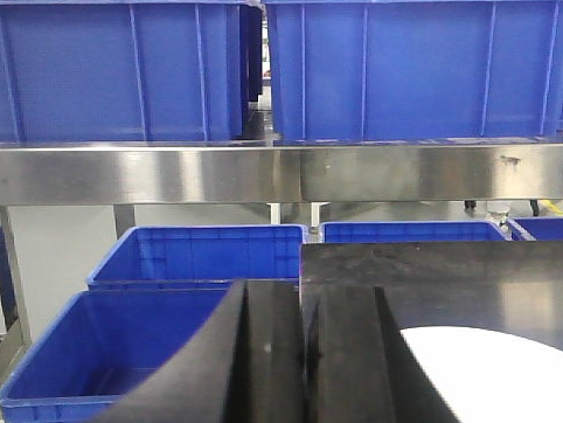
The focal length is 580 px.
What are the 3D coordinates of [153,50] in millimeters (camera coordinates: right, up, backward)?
(-134, 169, -604)

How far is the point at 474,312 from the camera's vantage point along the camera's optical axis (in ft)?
1.522

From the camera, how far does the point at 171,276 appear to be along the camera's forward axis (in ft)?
4.901

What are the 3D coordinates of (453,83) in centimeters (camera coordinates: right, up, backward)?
(19.4, 14.4, -64.2)

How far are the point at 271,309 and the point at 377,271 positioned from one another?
44.6cm

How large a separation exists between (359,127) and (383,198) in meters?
0.111

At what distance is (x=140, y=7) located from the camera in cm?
58.6

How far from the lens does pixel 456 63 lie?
63.4 cm

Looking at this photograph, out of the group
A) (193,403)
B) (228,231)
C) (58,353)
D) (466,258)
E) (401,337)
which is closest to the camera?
(193,403)

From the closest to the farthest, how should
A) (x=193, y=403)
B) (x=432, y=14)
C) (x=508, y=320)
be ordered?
(x=193, y=403) < (x=508, y=320) < (x=432, y=14)

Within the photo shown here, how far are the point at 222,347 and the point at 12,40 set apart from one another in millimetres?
612

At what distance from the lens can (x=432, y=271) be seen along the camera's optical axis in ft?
1.759

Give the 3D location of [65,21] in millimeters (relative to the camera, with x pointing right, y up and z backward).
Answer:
(-222, 196, -595)

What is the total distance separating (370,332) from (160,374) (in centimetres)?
3.5

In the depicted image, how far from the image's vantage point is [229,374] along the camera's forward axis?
8.1cm

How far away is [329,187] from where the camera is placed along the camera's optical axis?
59.0 centimetres

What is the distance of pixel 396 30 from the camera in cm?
62.3

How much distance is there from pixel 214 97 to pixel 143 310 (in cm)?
63.4

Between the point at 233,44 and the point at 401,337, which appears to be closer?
the point at 401,337

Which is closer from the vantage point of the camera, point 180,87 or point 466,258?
point 466,258

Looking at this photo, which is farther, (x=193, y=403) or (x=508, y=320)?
(x=508, y=320)

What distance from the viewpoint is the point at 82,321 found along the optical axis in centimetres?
108.8

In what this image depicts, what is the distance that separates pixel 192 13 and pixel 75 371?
0.717 m
